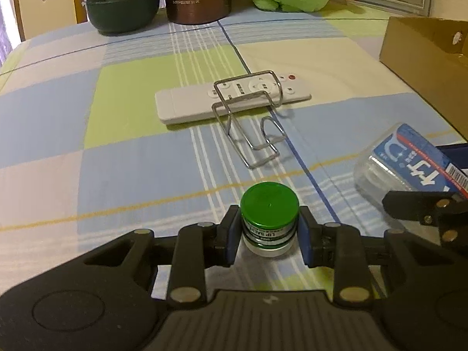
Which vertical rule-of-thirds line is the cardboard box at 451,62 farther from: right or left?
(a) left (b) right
(a) left
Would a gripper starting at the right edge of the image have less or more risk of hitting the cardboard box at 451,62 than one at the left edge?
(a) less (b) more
(b) more
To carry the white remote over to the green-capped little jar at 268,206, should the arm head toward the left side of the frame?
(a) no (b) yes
(a) no
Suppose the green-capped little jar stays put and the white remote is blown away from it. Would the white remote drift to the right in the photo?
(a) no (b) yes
(a) no
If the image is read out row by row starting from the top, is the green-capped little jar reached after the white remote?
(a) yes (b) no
(a) yes
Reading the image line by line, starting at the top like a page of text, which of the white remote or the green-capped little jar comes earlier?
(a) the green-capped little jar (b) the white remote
(b) the white remote
